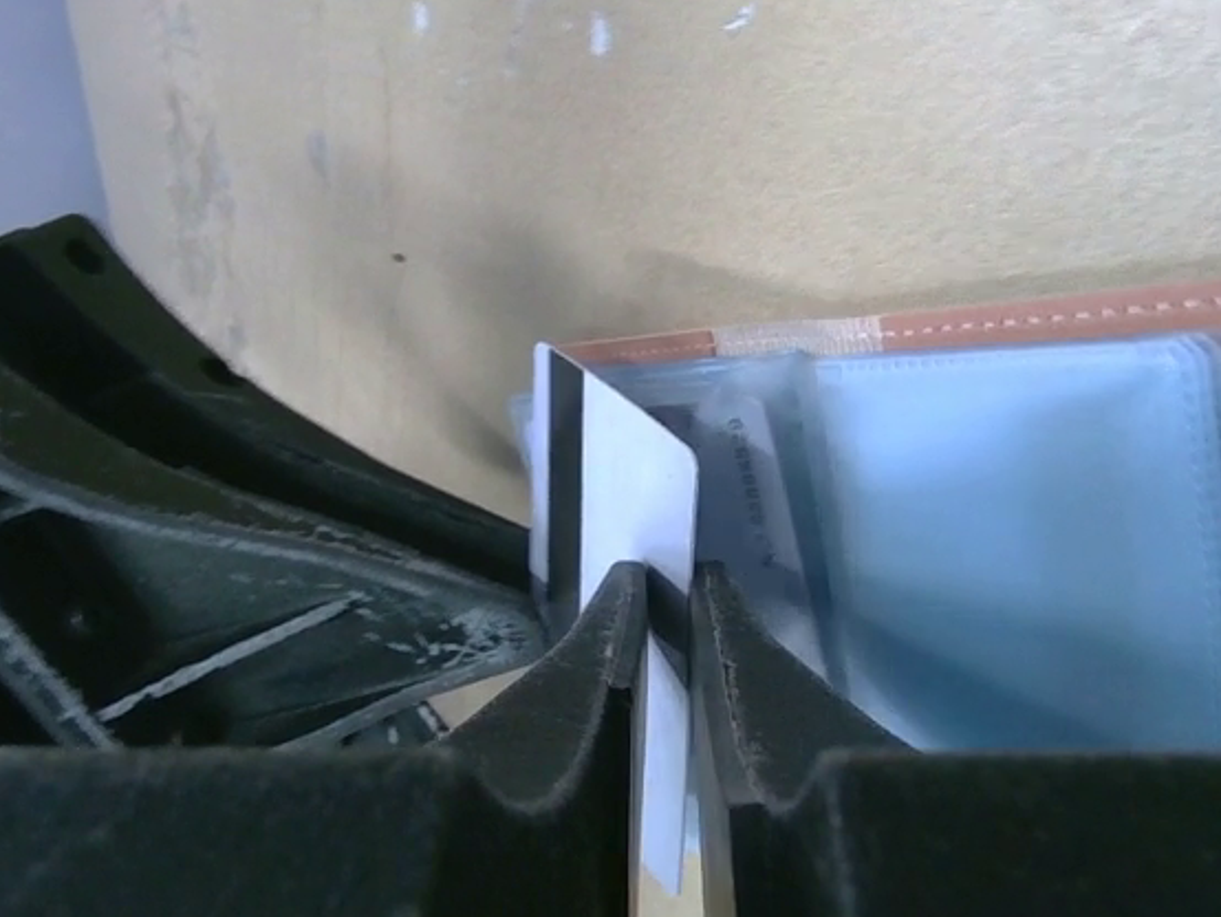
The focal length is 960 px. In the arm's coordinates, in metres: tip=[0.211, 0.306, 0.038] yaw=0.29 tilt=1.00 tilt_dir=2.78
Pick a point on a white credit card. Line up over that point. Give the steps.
White credit card: pixel (611, 466)
Where the gripper would land: (746, 551)
Gap right in the image ≈ -0.011 m
Gap up in the image ≈ 0.016 m
Image right, in the arm's axes = (cos(yaw), sin(yaw)) = (cos(0.29), sin(0.29)) = (0.958, 0.286)
Image up, in the arm's axes = (-sin(yaw), cos(yaw)) = (-0.286, 0.958)
Move = gap right * image right + gap up * image up = -0.011 * (0.958, 0.286) + 0.016 * (-0.286, 0.958) = (-0.015, 0.012) m
Goal = tip + move = (0.211, 0.306) + (-0.015, 0.012) = (0.196, 0.318) m
Distance to move = sqrt((-0.015)^2 + 0.012^2) = 0.019 m
Already lined up (within 0.02 m)? 0.019 < 0.02, so yes
